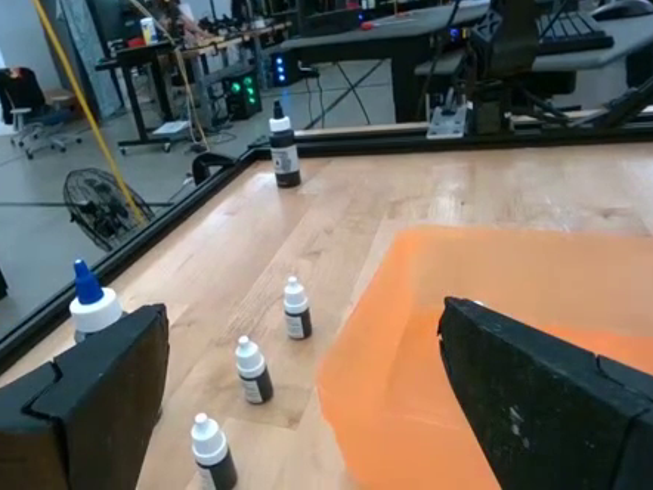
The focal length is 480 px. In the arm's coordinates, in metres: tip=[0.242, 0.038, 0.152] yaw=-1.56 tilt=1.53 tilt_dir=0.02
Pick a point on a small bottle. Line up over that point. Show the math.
Small bottle: at (212, 450)
Spot straight below the gripper: below the picture
Error right in the picture ≈ -0.054 m
Error up in the picture ≈ 0.091 m
Picture right, in the arm's axes = (cos(yaw), sin(yaw)) = (cos(-1.56), sin(-1.56)) = (0.011, -1.000)
Picture up, in the arm's axes = (-sin(yaw), cos(yaw)) = (1.000, 0.011)
Move = error right · picture right + error up · picture up = -0.054 · (0.011, -1.000) + 0.091 · (1.000, 0.011) = (0.090, 0.055) m
Target = tip + move = (0.242, 0.038) + (0.090, 0.055) = (0.332, 0.093) m
Length of the move = √(0.090² + 0.055²) = 0.105 m
Lined up before the move (within 0.02 m)? 0.105 ≥ 0.02, so no
